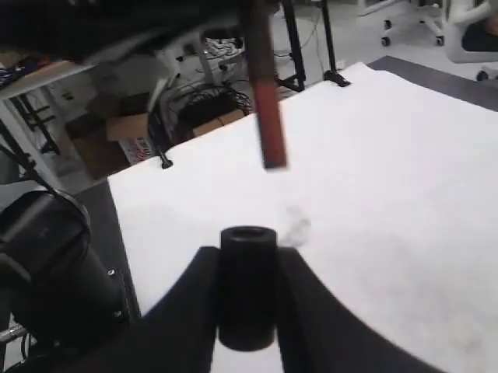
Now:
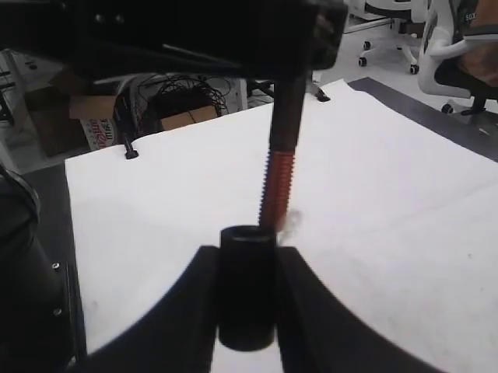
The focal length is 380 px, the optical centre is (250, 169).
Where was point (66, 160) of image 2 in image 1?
[109, 177]
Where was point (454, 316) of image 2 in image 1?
[495, 278]
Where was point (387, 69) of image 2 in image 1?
[412, 44]
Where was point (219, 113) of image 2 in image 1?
[246, 114]
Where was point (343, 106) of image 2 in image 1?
[365, 87]
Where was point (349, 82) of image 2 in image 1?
[368, 64]
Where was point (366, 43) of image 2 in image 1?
[387, 21]
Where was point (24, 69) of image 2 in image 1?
[62, 101]
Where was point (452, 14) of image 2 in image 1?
out of view
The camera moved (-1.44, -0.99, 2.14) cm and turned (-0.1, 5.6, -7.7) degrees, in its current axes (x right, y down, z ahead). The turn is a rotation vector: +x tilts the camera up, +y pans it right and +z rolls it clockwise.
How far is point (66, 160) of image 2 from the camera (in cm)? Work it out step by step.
Match in image 1: (109, 177)
Lens distortion: small
Corrected for the turn = (109, 177) rotated by (0.1, -5.6, 7.7) degrees = (65, 154)
Disparity in y = 154 - 160 = -6 px, too small to triangulate
Depth by eye ~ 69.5 cm
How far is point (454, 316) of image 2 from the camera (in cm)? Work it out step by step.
Match in image 1: (495, 278)
Lens distortion: small
Corrected for the turn = (495, 278) rotated by (0.1, -5.6, 7.7) degrees = (430, 299)
Disparity in x = 430 - 454 = -24 px
Pixels from centre = 430 - 250 = 180 px
Depth = (focal length * move right - pixels from centre * move ahead) / disparity = (380 * (-1.44) - 180 * 2.14) / (-24) = (-547.2 - 385.2) / (-24) = -932.4 / (-24) = 38.9 cm
